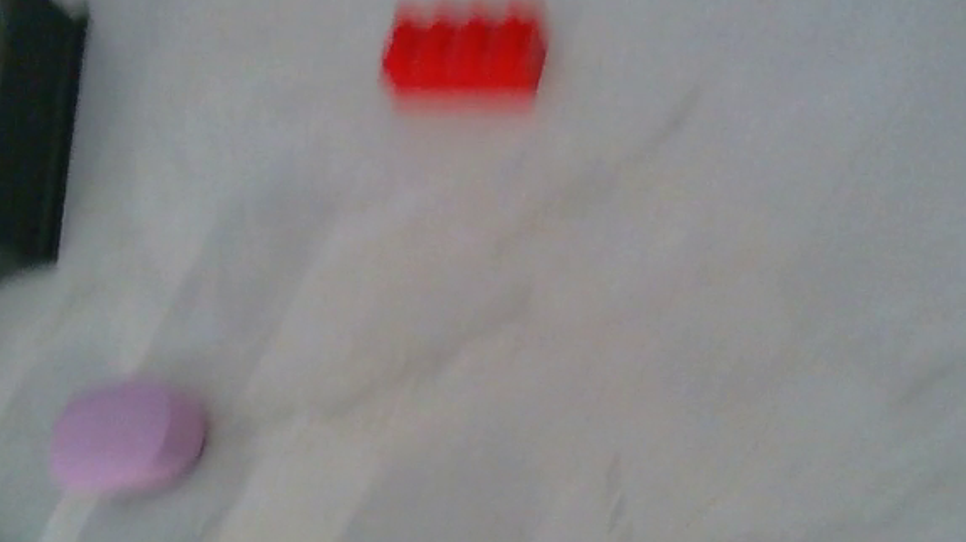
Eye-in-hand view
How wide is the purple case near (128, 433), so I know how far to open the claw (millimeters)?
About 43 millimeters.
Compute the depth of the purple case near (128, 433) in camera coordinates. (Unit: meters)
About 0.24 meters.
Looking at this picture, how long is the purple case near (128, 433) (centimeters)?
About 6 centimeters.
